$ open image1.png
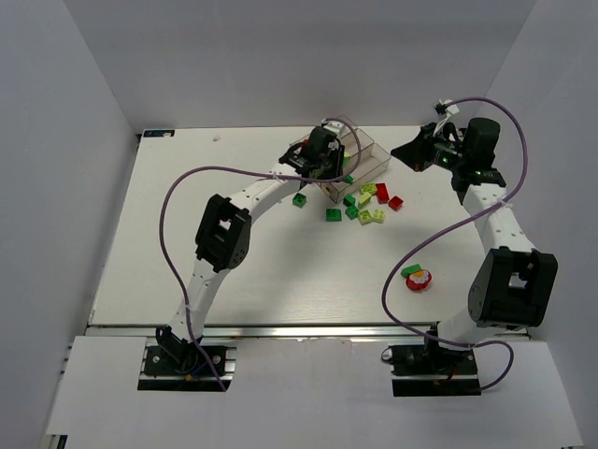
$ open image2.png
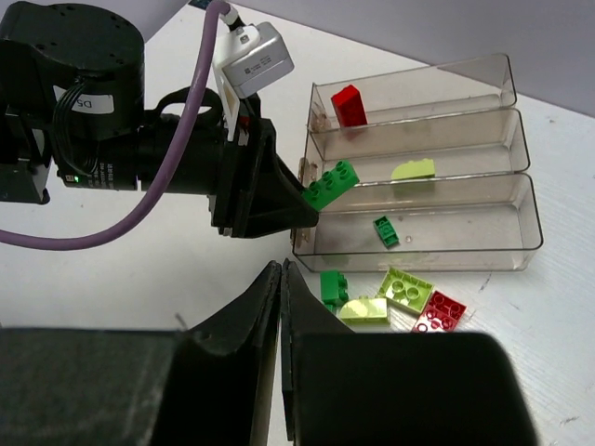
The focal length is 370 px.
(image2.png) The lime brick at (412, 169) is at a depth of 40.6 centimetres.
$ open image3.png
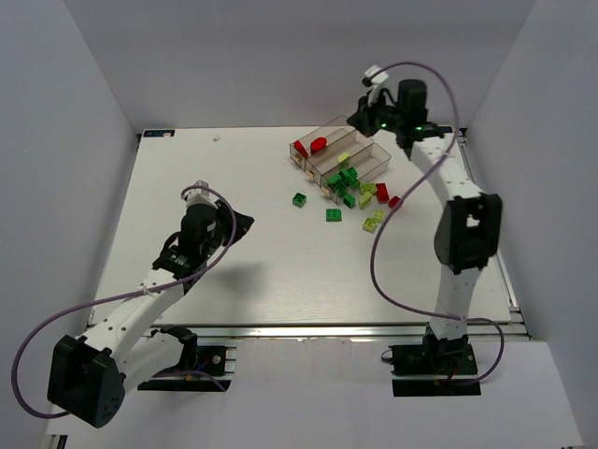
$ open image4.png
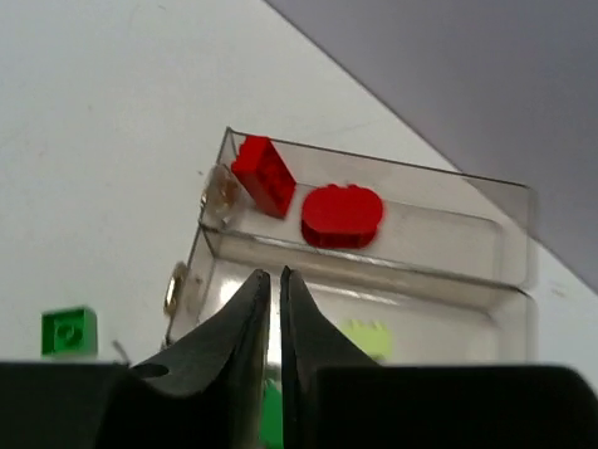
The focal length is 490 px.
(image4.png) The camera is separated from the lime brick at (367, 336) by 33.5 centimetres.
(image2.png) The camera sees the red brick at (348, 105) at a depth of 44.9 centimetres.
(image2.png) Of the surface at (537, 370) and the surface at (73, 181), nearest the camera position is the surface at (73, 181).
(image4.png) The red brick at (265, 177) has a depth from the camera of 36.2 centimetres.
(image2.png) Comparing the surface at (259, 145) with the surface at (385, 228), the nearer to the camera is the surface at (259, 145).
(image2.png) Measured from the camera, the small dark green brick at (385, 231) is 40.0 centimetres away.
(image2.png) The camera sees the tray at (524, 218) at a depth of 35.2 centimetres.
